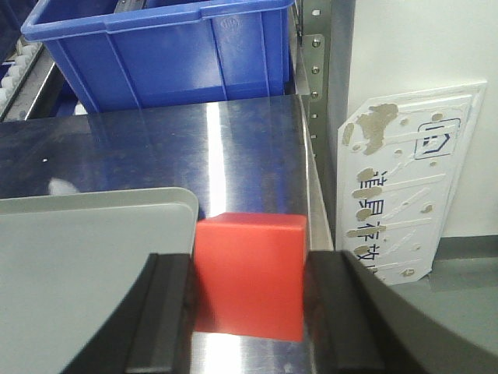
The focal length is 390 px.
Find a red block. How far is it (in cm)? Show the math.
Location: (250, 255)
Edge pixels: (246, 335), (251, 213)
Span in the image = √((251 − 246)² + (335 − 213)²) = 122 px
True span ≈ 3.5 cm
Distance = focal length × true span / span in the image = 390 × 3.5 / 122 = 11.2 cm
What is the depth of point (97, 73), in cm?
58.1
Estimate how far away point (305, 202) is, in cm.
40.6
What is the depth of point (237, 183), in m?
0.441
